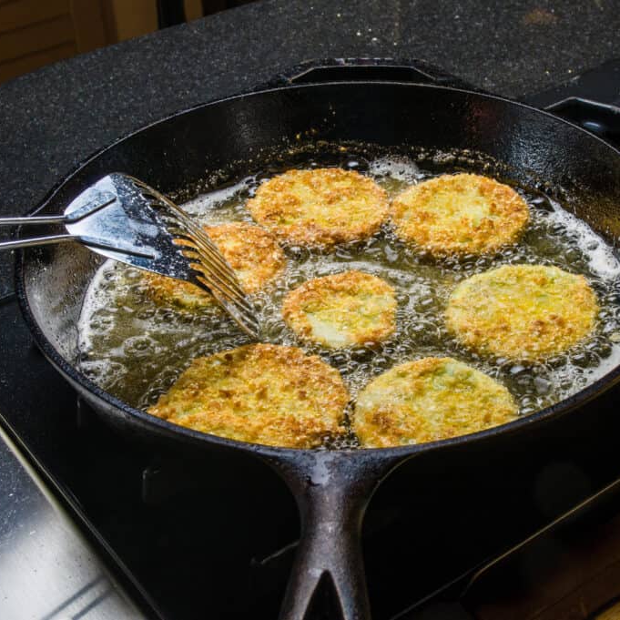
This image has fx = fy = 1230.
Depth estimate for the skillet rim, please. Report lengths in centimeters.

About 46.0 cm

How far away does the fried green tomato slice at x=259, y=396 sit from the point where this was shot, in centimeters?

About 57.7 cm

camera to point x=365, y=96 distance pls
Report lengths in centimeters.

About 70.5 cm

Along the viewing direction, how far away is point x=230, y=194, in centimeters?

About 70.5 cm

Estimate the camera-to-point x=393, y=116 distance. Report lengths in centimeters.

About 71.1 cm

